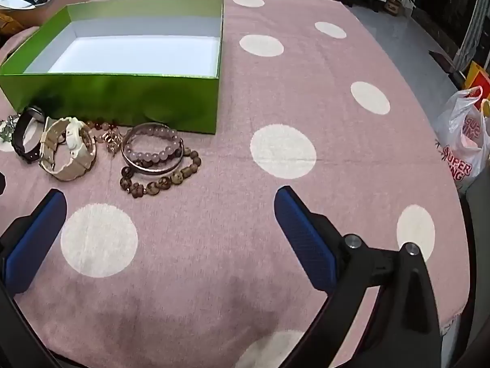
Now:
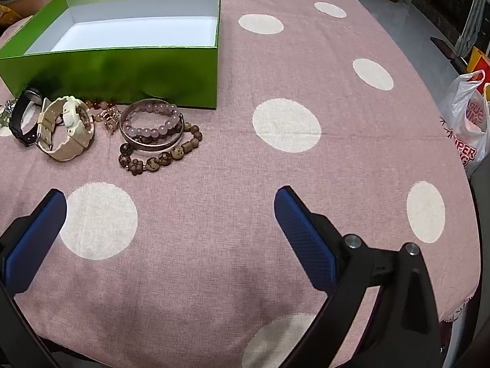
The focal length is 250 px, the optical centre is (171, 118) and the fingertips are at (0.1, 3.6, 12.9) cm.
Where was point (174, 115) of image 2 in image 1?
[174, 140]
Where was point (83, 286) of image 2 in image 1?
[84, 301]
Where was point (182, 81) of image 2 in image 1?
[183, 104]
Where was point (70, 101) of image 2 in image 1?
[73, 123]
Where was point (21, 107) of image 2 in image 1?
[23, 122]
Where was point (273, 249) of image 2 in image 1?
[266, 272]
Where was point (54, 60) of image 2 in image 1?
[56, 78]
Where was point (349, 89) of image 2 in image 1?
[346, 113]
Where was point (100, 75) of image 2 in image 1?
[101, 95]
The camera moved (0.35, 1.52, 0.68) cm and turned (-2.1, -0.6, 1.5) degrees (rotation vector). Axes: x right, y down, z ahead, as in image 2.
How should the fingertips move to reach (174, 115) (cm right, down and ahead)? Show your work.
Match in image 1: (174, 140)
Lens distortion: small
With the camera's turn undone = (174, 140) rotated by (2.1, 0.6, -1.5) degrees = (177, 131)
Disparity in y = 131 - 115 = 16 px
Pixels from centre = 131 - 118 = 13 px
Depth = (focal length × move down - pixels from centre × move ahead) / disparity = (250 × 1.52 - 13 × 0.68) / 16 = (380 - 8.84) / 16 = 371.16 / 16 = 23.2 cm
Right of the camera = (x - centre x) × depth / focal length = (174 - 171) × 23.2 / 250 = 0.3 cm
Down from the camera = (y - centre y) × depth / focal length = (115 - 118) × 23.2 / 250 = -0.3 cm
Offset = (right, down, depth) - fingertips = (0.3, -0.3, 23.2) - (0.1, 3.6, 12.9) = (0.2, -3.9, 10.3) cm
Between the fingers? no
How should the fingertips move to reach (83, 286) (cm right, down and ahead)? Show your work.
Match in image 1: (84, 301)
Lens distortion: too large to triangulate
Estimated depth ≈ 15.1 cm
Right of the camera ≈ -6.8 cm
Down from the camera ≈ 12.8 cm
Offset = (right, down, depth) - fingertips = (-6.8, 12.8, 15.1) - (0.1, 3.6, 12.9) = (-6.9, 9.2, 2.2) cm
Between the fingers? no
